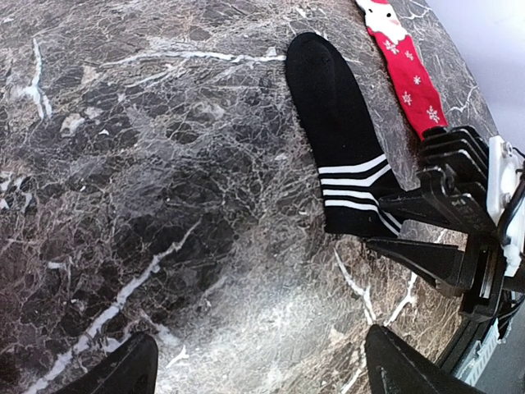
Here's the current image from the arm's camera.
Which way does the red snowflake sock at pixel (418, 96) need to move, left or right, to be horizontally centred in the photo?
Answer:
left
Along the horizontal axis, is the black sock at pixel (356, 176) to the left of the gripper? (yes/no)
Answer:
no
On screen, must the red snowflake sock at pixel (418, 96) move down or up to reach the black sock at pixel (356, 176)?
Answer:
down
